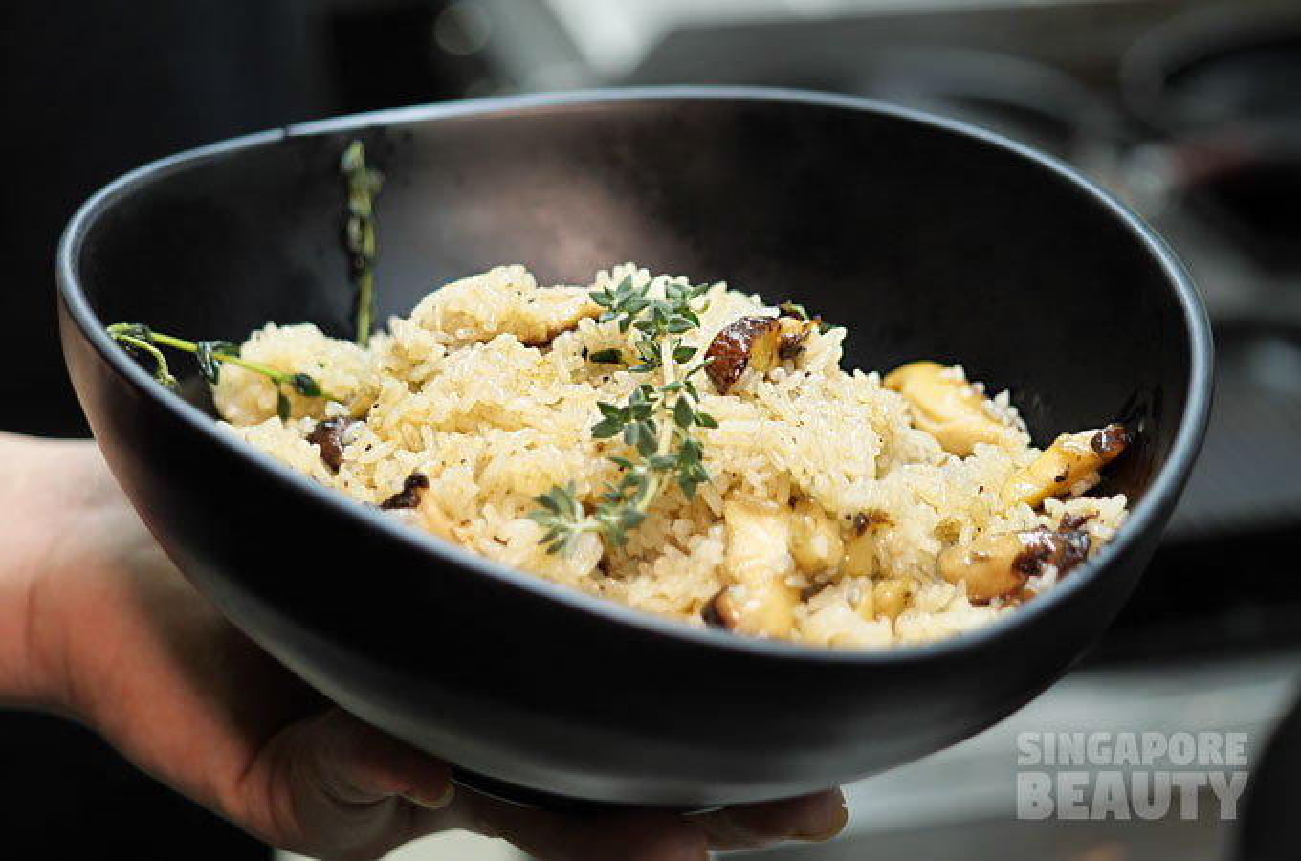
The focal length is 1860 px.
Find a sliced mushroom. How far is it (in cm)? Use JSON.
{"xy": [504, 309], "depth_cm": 35.1}
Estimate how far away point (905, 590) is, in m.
0.318
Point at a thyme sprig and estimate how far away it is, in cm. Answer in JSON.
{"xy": [639, 418], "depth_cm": 31.7}
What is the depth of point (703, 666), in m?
0.263
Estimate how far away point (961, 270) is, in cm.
39.4
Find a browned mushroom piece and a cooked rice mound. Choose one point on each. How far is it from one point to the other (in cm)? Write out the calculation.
Browned mushroom piece: pixel (1011, 561), depth ≈ 31.2 cm
Cooked rice mound: pixel (766, 463), depth ≈ 31.9 cm
Gap in the image plane ≈ 4.4 cm
Depth gap = 31.9 − 31.2 = 0.7 cm
Straight-line distance = √(gap in the image plane² + depth gap²) = √(4.4² + 0.7²) = 4.5 cm
